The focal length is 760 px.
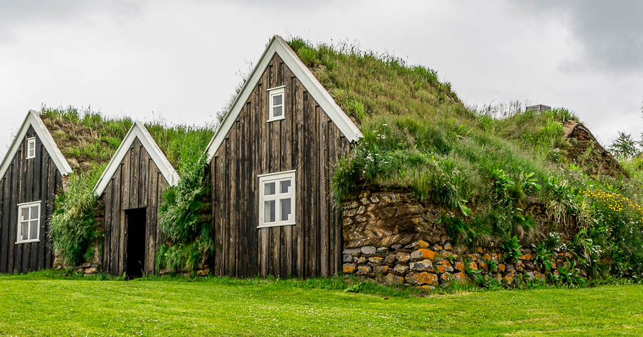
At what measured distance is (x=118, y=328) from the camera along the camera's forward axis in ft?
31.5

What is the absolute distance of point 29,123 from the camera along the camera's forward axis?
25.7 m

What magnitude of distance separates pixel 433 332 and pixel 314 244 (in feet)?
21.6

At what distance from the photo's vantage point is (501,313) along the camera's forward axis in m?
12.1

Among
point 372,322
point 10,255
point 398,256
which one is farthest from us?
point 10,255

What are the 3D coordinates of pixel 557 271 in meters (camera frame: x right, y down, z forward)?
(5.19, 2.26, 16.96)

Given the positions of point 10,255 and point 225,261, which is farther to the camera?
point 10,255

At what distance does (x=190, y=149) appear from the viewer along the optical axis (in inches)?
817

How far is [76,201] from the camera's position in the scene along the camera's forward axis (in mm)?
21897

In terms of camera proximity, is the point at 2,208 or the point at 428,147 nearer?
the point at 428,147

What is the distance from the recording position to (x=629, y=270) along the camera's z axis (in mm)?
18035

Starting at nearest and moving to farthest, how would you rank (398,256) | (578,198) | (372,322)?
1. (372,322)
2. (398,256)
3. (578,198)

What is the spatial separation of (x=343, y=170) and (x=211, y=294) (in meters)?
3.80

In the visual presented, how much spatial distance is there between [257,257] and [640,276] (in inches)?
354

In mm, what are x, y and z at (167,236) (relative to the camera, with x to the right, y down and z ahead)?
(-4084, 1809, 19977)

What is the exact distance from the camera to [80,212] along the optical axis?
21.8 metres

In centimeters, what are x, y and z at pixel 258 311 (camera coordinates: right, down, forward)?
(-99, 224, 1185)

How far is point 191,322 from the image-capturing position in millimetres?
10337

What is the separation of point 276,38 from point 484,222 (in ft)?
23.1

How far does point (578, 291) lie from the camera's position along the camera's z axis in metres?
14.9

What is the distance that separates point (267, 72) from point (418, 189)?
592 cm

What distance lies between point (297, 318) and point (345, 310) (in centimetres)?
146
